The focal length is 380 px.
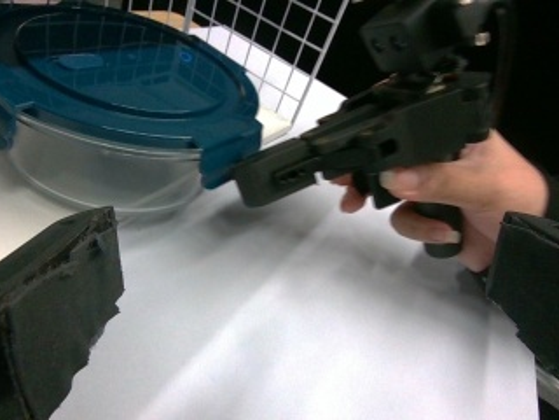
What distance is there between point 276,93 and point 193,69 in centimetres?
20.5

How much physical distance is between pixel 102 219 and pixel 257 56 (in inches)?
19.20

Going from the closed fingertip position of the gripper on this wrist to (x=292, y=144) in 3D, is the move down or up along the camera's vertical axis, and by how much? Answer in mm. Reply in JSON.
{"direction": "up", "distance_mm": 42}

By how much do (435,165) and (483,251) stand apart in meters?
0.085

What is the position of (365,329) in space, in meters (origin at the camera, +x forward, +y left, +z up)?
(0.239, -0.054, -0.075)

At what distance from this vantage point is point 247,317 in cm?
21.2

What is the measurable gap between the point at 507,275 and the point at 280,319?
14.9 centimetres

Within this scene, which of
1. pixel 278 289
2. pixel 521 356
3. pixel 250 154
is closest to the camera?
pixel 250 154

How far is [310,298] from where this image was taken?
0.240m

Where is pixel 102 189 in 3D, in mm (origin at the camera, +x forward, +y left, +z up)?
(196, 93, 11)

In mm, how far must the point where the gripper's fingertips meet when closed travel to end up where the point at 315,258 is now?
161

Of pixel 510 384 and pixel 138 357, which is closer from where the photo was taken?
pixel 138 357

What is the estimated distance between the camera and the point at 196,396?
17.1 centimetres

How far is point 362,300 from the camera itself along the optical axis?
25.7 centimetres

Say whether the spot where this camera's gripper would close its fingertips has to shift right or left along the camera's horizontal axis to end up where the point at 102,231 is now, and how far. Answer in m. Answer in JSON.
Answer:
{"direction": "left", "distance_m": 0.041}

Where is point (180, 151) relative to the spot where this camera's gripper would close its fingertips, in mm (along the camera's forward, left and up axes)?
(69, 54, 36)

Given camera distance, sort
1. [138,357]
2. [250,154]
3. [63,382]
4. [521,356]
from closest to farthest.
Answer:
[63,382] < [138,357] < [250,154] < [521,356]

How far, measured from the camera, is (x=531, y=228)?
0.084 metres

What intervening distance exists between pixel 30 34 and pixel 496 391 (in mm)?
349

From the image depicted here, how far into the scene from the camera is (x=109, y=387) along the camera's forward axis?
159 mm

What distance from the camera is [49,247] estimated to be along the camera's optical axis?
62 mm

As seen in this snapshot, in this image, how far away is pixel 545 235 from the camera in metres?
0.081

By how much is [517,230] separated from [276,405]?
5.59 inches

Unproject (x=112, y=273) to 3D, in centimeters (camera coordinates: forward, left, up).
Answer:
(7.7, 3.4, -1.3)

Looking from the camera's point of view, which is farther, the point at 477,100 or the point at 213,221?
the point at 213,221

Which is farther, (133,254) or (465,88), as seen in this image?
(133,254)

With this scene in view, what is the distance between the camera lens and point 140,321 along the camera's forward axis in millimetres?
187
